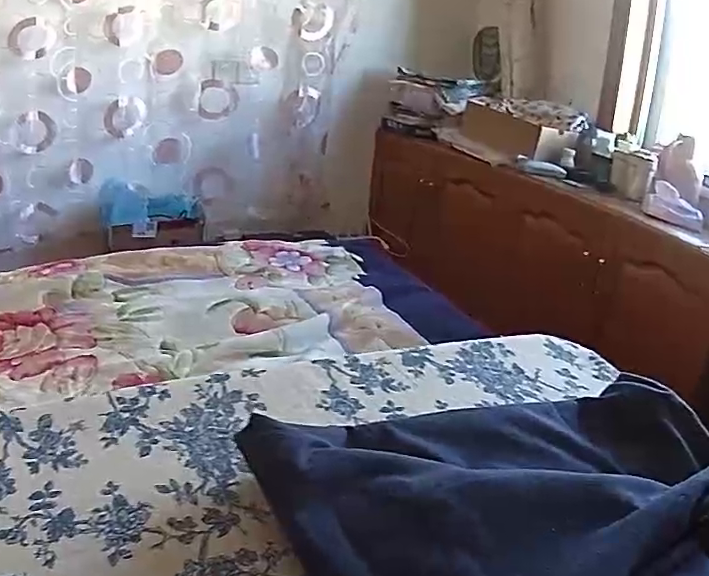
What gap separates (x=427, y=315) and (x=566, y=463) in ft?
3.01

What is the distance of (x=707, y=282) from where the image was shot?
4.147 feet

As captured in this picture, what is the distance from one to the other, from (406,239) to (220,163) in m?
0.71

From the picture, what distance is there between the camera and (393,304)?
1.30m

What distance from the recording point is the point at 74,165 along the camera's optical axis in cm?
186.2

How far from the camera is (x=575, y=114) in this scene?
6.303 feet

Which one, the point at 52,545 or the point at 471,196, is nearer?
the point at 52,545

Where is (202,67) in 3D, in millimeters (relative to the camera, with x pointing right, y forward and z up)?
(-488, 1952, 763)

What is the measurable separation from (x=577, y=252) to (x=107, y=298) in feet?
3.84

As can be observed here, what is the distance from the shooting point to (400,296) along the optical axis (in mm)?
1351

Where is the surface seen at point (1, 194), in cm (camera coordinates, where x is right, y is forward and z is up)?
(-111.4, 176.3, 36.5)

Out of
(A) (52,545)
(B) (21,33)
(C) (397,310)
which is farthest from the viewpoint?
(B) (21,33)

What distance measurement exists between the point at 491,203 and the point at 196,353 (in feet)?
3.80

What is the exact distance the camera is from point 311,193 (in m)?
2.30

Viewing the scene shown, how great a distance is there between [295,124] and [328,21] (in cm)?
40.4

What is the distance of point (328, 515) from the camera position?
0.28m

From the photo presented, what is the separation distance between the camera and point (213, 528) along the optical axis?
287 mm

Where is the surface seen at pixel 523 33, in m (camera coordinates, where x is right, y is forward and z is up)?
(0.600, 2.067, 0.954)

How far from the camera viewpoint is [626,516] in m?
0.28

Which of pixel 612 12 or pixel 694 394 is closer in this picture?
pixel 694 394

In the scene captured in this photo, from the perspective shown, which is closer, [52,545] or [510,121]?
[52,545]

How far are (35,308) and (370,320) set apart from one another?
2.189 ft

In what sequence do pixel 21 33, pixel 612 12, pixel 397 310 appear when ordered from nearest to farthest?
pixel 397 310 < pixel 21 33 < pixel 612 12
